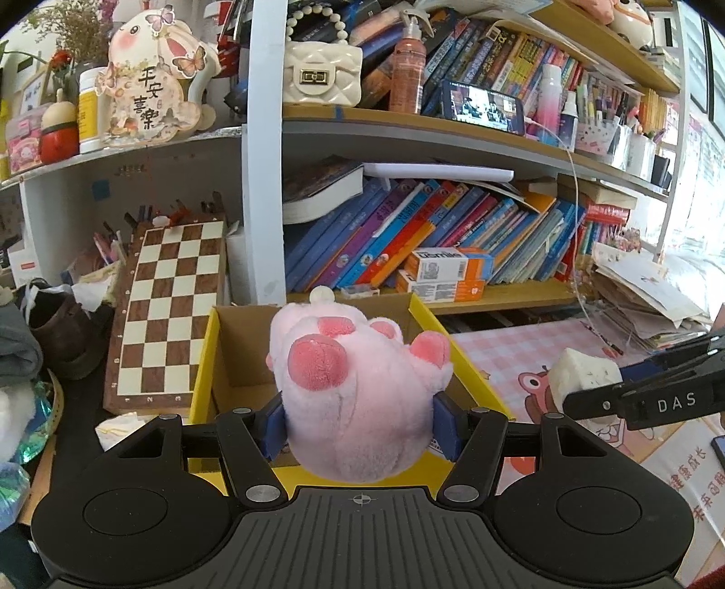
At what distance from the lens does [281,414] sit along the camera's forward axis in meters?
0.115

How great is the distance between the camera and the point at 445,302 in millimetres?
554

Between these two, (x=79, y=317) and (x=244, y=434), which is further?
(x=79, y=317)

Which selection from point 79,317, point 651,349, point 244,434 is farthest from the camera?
point 651,349

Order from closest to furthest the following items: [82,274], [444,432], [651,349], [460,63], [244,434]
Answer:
[244,434], [444,432], [460,63], [82,274], [651,349]

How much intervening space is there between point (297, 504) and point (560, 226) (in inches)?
29.14

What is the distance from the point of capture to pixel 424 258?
1.668 feet

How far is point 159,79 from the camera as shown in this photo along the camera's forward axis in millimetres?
258

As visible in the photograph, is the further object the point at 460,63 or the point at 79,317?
the point at 460,63

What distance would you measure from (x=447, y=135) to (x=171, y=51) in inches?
17.37

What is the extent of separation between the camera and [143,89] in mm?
260

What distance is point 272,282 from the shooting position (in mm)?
428

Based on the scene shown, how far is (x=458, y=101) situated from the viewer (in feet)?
1.390

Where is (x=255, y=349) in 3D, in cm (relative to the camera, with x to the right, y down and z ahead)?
(-12.7, 4.3, 38.3)

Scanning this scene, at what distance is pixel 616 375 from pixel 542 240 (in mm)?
504

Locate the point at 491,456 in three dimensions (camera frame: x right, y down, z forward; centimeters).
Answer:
(3.1, 3.5, 7.2)

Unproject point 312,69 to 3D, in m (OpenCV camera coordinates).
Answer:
(-0.061, -0.289, 0.322)

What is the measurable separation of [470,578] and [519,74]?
2.145ft

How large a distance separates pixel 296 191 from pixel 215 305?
0.646 ft

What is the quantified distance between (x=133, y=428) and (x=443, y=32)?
2.186 feet

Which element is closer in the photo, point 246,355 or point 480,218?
point 246,355

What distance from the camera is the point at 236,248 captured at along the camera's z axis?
0.470 metres

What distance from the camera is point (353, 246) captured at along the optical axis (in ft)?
1.728
